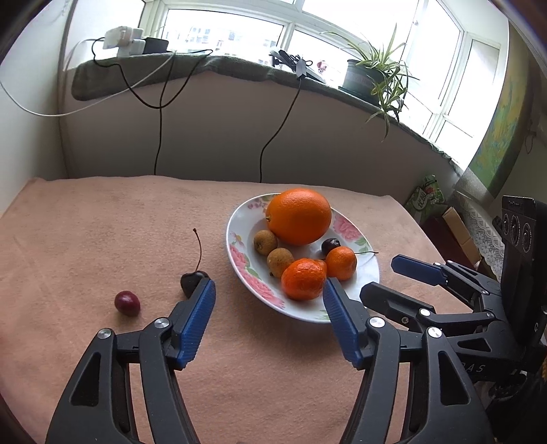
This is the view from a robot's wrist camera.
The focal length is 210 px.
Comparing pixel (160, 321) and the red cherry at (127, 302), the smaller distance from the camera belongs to pixel (160, 321).
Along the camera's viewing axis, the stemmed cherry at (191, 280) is 16.6 centimeters out.
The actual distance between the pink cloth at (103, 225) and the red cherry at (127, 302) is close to 12.0 centimeters.
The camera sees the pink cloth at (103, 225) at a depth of 19.3 centimeters.
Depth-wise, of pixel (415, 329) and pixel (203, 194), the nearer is pixel (415, 329).
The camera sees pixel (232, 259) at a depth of 18.0 centimeters.
